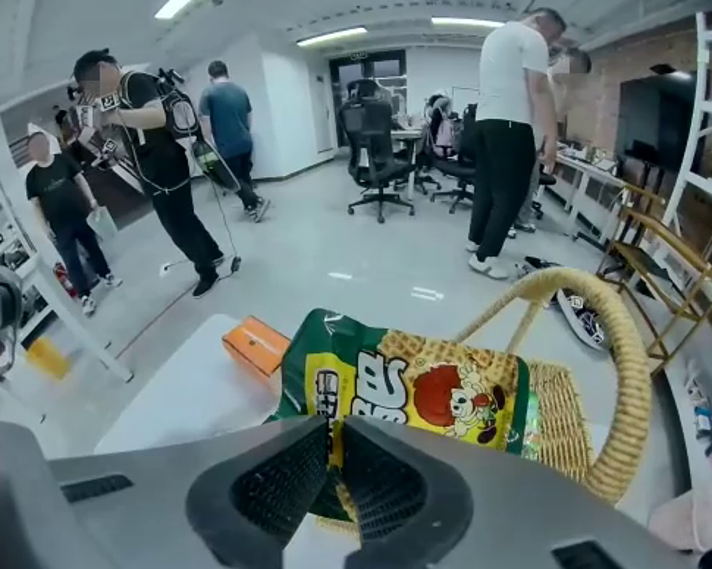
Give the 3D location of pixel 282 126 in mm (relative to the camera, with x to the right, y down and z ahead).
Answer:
(-1293, -2968, 3581)

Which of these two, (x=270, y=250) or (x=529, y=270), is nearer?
(x=529, y=270)

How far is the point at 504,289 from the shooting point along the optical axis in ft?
4.07

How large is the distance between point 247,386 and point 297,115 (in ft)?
16.79

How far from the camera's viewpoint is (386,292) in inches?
49.94

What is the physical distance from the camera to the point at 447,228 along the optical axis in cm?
190.9

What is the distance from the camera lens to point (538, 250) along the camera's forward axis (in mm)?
1622

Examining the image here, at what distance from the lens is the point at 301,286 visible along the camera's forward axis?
1.34 meters

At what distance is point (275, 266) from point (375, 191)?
159.2 centimetres

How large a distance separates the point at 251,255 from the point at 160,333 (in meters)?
0.91

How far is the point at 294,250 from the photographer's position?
67.64 inches

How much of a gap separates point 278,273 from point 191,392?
1.17 metres

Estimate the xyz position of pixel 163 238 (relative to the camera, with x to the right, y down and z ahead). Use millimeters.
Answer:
(-2400, -648, 2215)

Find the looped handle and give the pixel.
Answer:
[631,358]

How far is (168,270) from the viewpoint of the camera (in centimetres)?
159.4

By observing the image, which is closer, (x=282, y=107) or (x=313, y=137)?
(x=282, y=107)

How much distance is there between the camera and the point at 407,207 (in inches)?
91.52

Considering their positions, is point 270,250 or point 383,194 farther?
point 383,194
